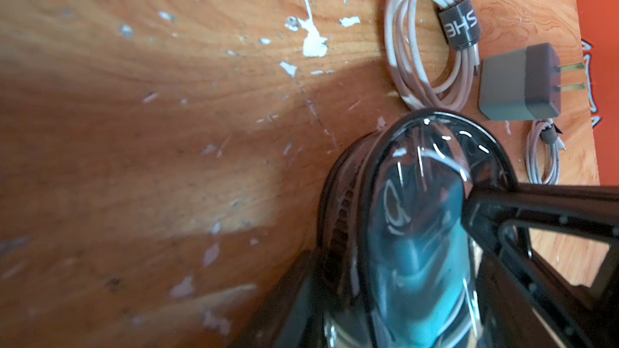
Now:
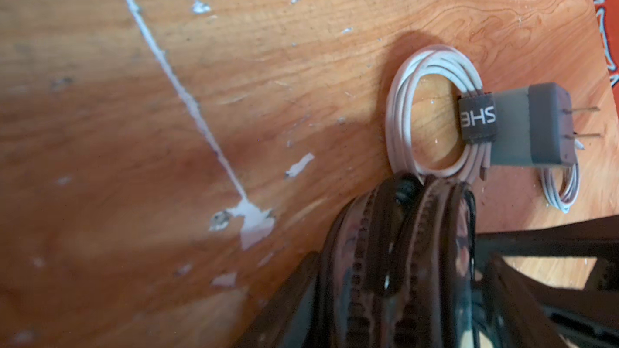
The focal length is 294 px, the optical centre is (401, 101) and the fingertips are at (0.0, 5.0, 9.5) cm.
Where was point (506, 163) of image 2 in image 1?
[499, 111]
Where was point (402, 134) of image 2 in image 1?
[407, 42]
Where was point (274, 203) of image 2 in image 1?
[329, 36]
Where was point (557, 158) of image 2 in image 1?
[547, 99]
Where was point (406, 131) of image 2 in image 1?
[412, 43]
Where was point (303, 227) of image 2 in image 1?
[345, 67]
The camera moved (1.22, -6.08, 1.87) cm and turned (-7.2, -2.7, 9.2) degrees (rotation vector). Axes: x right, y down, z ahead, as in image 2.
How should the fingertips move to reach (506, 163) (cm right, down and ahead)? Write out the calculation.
Same point in image 1: (499, 111)
Lens distortion: small
Corrected for the turn = (499, 111) rotated by (7.2, 2.7, -9.2) degrees = (513, 57)
Parallax in y = 57 - 163 = -106 px
Pixels from centre = 57 - 101 = -44 px
Depth = (focal length × move down - pixels from centre × move ahead) / parallax = (294 × (-6.08) - (-44) × 1.87) / (-106) = (-1787.52 - (-82.28)) / (-106) = -1705.24 / (-106) = 16.1 cm
Right of the camera ≈ 5.7 cm
Down from the camera ≈ 3.2 cm
From the fingertips = (right, down, depth) - fingertips = (5.7, 3.2, 16.1) - (0.0, 5.0, 9.5) = (5.7, -1.8, 6.6) cm
Between the fingers? no
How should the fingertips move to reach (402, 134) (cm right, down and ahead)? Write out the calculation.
Same point in image 1: (407, 42)
Lens distortion: small
Corrected for the turn = (407, 42) rotated by (7.2, 2.7, -9.2) degrees = (408, 1)
Parallax in y = 1 - 134 = -133 px
Pixels from centre = 1 - 101 = -100 px
Depth = (focal length × move down - pixels from centre × move ahead) / parallax = (294 × (-6.08) - (-100) × 1.87) / (-133) = (-1787.52 - (-187)) / (-133) = -1600.52 / (-133) = 12.0 cm
Right of the camera = (x - centre x) × depth / focal length = (402 - 401) × 12.0 / 294 = 0.0 cm
Down from the camera = (y - centre y) × depth / focal length = (134 - 101) × 12.0 / 294 = 1.3 cm
From the fingertips = (right, down, depth) - fingertips = (0.0, 1.3, 12.0) - (0.0, 5.0, 9.5) = (0.0, -3.7, 2.5) cm
Between the fingers? no
